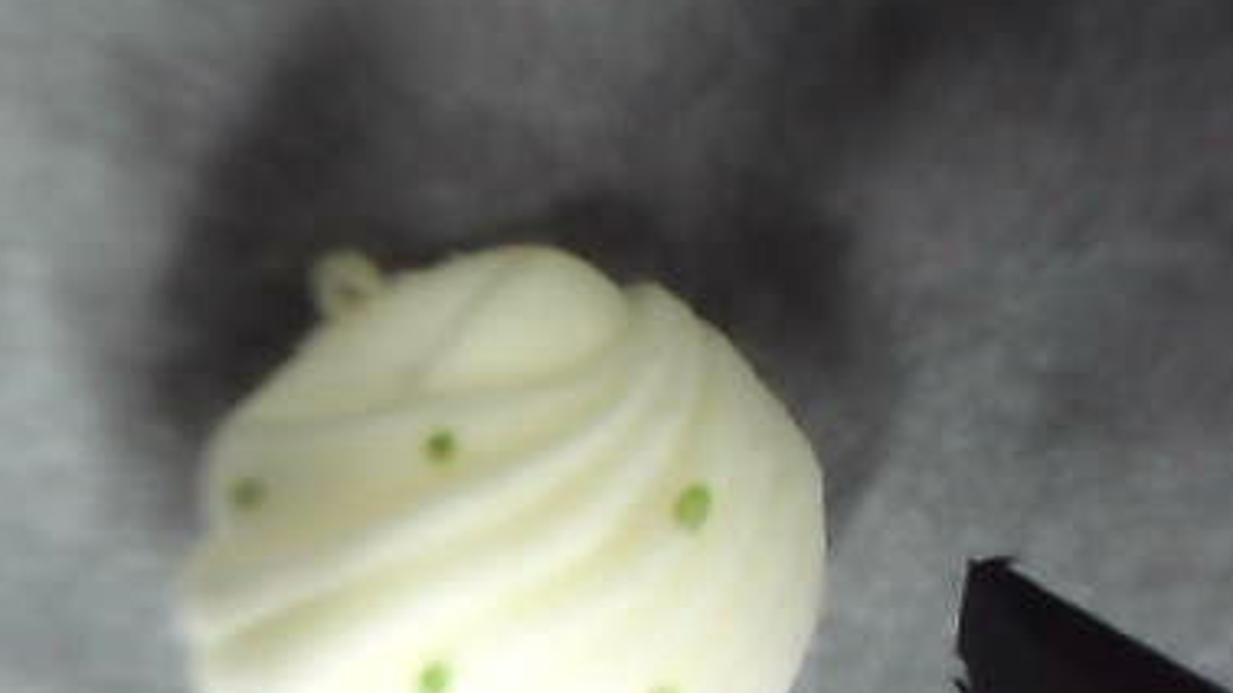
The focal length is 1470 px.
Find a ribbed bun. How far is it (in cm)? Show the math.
Position in the image: (502, 557)
Endpoints: (199, 501), (815, 624)
Size in the image = √((815 - 199)² + (624 - 501)²) = 628 px
Actual size ≈ 5.6 cm
Depth = focal length · actual size / size in the image = 1470 · 5.6 / 628 = 13.1 cm
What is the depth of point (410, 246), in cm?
14.0
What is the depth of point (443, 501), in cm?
12.1
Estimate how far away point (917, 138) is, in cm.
13.4
